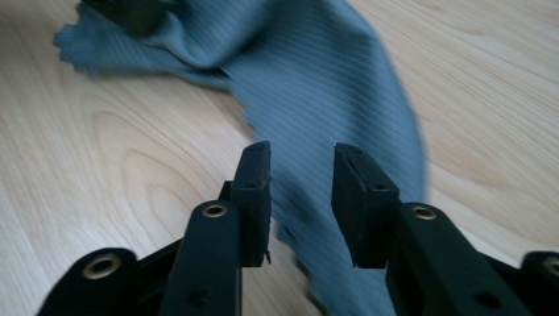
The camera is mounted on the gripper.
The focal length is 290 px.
From the camera, how far is the point at [274, 15] (centimetres)? A rough figure will do. Write numbers in words. Thirteen centimetres.
Check if the point at [385, 217] is closer to camera than the point at [119, 140]. True or false? True.
How far does the point at [234, 221] sit from the point at [274, 15] (centimetres)? A rough figure will do. Write numbers in words. Eleven centimetres.
